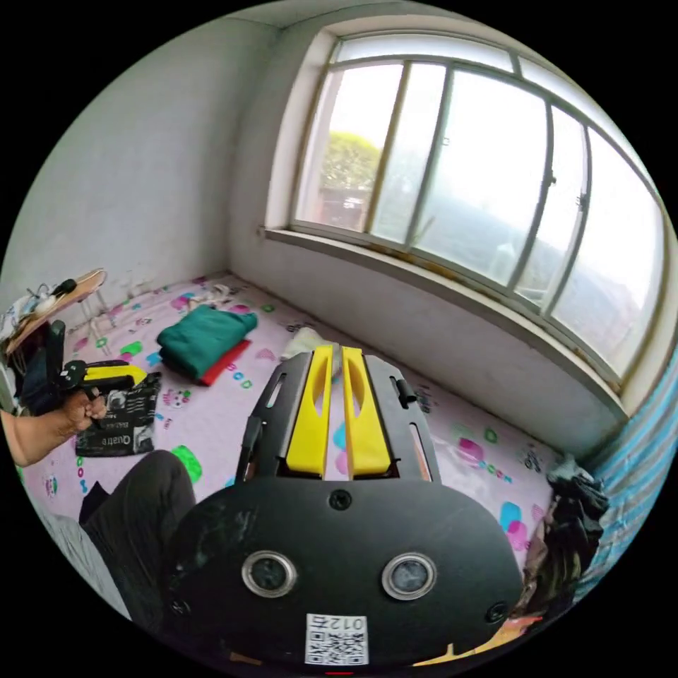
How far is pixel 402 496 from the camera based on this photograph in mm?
44

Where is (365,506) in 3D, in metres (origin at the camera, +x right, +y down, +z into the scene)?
(0.007, 0.043, 0.042)

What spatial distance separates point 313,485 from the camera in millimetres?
48

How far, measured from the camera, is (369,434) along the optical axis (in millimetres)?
70

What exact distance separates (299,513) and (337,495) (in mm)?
12

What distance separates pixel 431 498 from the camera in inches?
1.67

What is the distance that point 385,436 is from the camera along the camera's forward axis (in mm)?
70

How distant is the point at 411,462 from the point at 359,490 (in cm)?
2.3

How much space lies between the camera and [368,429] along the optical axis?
7.2 cm

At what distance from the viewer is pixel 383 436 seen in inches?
2.73

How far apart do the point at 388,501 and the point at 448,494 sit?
0.060ft

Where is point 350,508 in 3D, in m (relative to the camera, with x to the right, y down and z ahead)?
(0.003, 0.043, 0.042)

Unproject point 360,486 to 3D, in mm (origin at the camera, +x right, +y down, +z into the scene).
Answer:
(6, 40, 47)

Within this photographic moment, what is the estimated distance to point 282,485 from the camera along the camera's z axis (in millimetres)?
47

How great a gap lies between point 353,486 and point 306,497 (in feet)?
0.044

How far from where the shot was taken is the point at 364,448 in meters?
0.065
